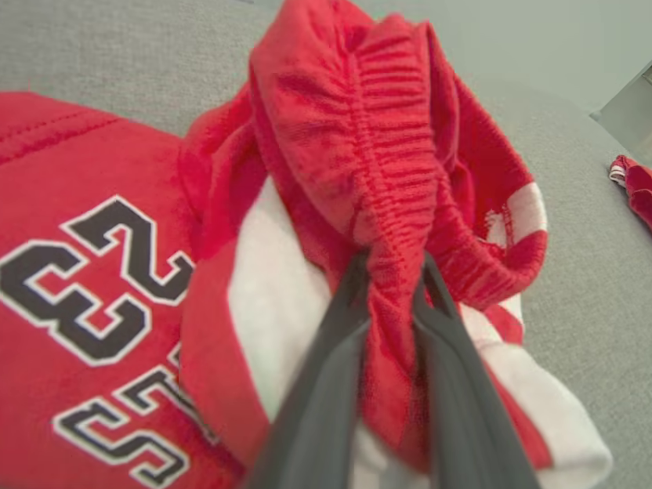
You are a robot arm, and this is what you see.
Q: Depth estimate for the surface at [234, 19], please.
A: 24 cm
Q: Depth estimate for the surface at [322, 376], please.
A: 7 cm
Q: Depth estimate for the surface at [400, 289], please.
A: 8 cm
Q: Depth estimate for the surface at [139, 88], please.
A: 17 cm
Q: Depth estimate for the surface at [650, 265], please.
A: 26 cm
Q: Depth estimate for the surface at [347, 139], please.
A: 9 cm
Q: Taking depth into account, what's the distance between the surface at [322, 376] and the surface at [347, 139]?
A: 5 cm
